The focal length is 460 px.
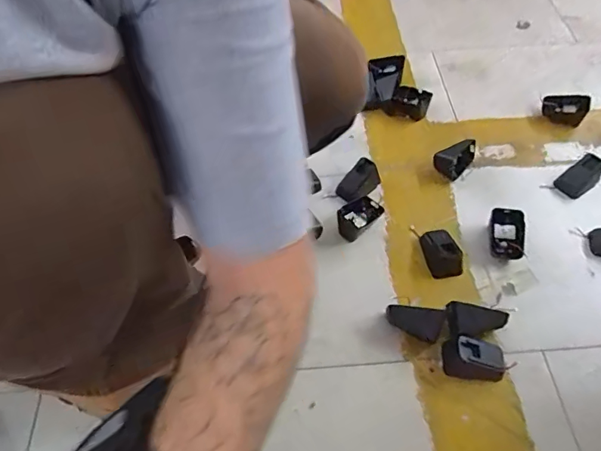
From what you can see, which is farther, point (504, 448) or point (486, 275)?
point (486, 275)

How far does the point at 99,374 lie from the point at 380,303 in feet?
1.10

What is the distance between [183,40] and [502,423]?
51.2 centimetres

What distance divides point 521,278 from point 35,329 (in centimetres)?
58.8

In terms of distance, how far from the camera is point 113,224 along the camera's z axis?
210 millimetres

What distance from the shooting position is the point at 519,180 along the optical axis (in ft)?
2.36

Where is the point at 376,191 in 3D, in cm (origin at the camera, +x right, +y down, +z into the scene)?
(11.3, -5.0, 69.0)

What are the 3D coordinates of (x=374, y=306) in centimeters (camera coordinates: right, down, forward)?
(9.4, 10.4, 59.5)

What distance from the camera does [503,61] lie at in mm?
896

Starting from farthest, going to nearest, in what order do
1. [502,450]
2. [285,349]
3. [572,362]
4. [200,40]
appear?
[572,362], [502,450], [285,349], [200,40]

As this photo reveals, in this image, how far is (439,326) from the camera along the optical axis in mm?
566

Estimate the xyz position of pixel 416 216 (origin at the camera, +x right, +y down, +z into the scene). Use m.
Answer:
(0.169, -0.013, 0.675)

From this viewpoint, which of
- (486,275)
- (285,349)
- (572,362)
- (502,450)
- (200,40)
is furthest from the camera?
(486,275)

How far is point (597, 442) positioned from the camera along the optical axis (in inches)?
19.56

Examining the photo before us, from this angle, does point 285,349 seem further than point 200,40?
Yes

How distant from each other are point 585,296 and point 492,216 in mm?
158

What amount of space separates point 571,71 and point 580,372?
62.1cm

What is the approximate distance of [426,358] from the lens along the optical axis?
564 mm

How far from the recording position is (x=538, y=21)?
3.152ft

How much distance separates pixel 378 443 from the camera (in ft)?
1.64

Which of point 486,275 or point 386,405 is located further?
point 486,275

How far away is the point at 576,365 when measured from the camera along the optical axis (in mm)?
551

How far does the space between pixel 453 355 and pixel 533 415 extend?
0.367ft
